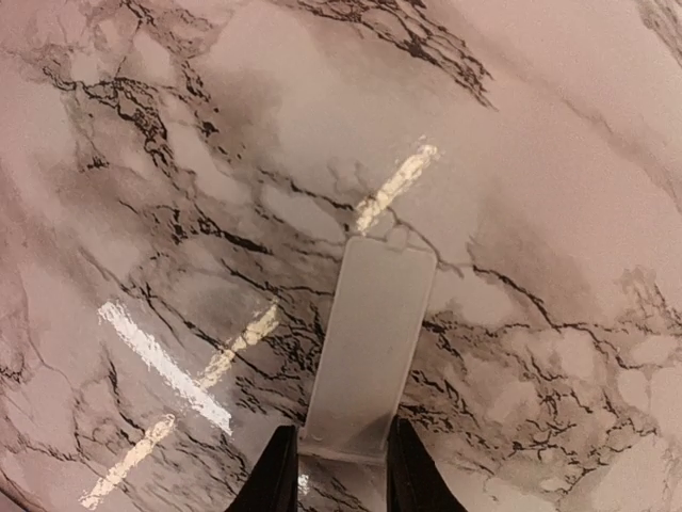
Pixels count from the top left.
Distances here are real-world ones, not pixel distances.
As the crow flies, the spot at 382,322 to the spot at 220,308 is 43 mm.
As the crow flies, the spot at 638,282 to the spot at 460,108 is 86 mm.
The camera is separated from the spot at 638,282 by 96 mm.
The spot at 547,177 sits 94 mm from the camera.
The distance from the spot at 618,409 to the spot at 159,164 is 173 mm.
